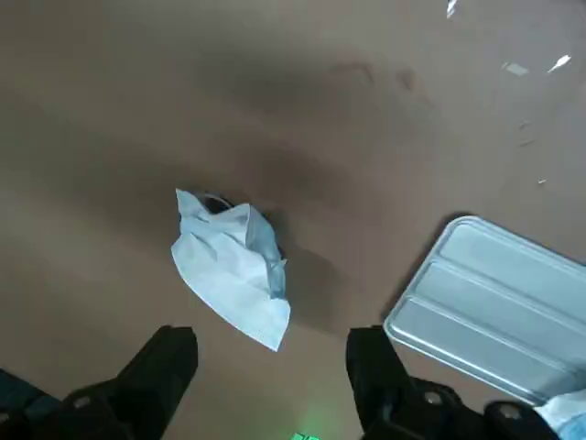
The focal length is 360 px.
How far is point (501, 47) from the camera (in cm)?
24.7
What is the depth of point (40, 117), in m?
0.382
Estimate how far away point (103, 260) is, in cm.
44.4
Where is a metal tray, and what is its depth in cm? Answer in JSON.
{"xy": [494, 307], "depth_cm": 32.4}
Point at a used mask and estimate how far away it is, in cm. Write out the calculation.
Position in the image: (233, 266)
Edges: (177, 203), (289, 315)
Apparent size = √((289 − 177)² + (315 − 203)²) = 158 px
True size ≈ 16.1 cm
Distance = focal length × true size ÷ apparent size = 360 × 16.1 ÷ 158 = 36.7 cm
